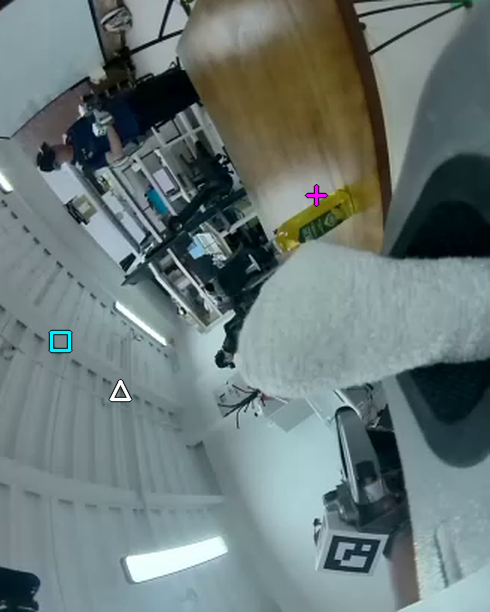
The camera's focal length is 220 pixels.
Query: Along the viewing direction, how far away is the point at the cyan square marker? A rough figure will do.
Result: 2.0 meters
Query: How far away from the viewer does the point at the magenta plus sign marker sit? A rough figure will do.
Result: 0.4 meters
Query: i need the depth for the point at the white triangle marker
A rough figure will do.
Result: 2.6 meters
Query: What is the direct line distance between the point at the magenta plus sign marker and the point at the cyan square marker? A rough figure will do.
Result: 2.7 meters
